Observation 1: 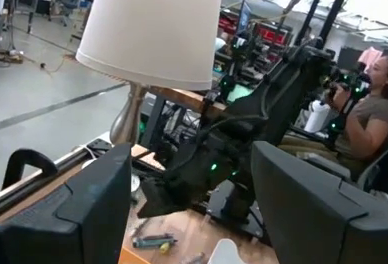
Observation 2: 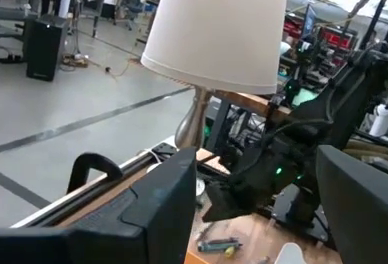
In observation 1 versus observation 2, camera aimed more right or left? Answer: right
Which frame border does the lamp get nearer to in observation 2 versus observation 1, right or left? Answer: right
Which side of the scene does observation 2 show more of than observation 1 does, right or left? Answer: left
